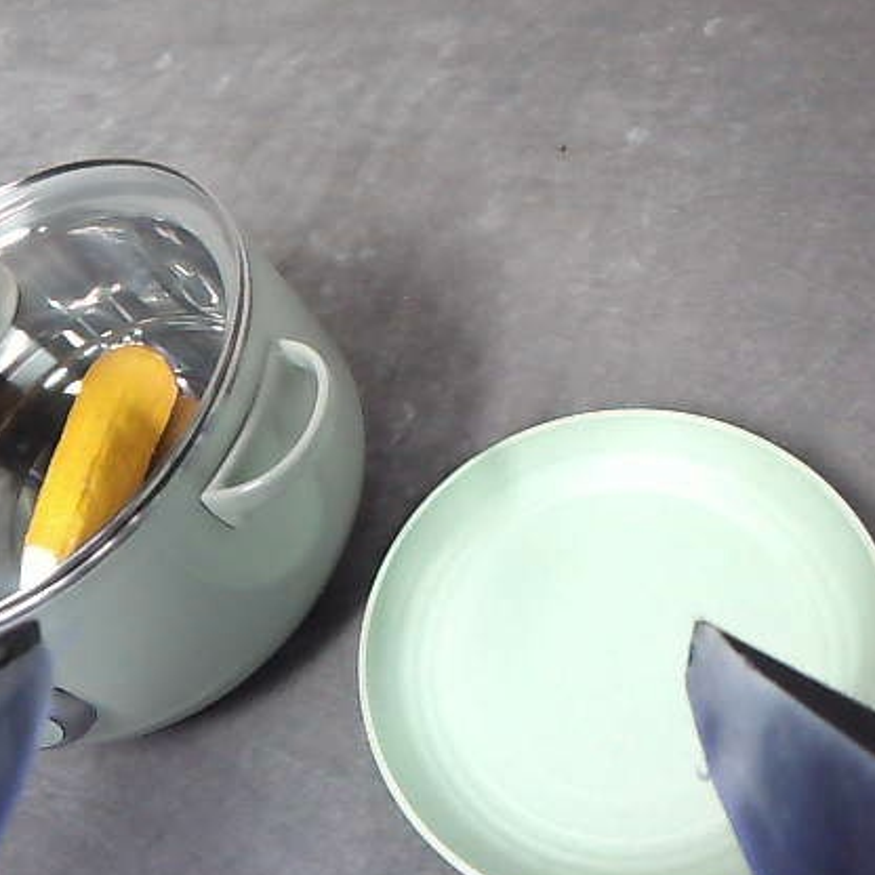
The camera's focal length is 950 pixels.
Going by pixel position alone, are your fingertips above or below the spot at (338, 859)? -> In the frame, the fingertips are above the spot at (338, 859).
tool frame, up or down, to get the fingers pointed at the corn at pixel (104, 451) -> It's down.
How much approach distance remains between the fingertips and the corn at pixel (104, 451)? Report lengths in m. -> Estimated 0.283 m.
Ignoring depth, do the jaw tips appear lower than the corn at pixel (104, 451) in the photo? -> Yes.
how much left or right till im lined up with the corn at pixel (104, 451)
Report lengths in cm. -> Looks like 11.9 cm left.
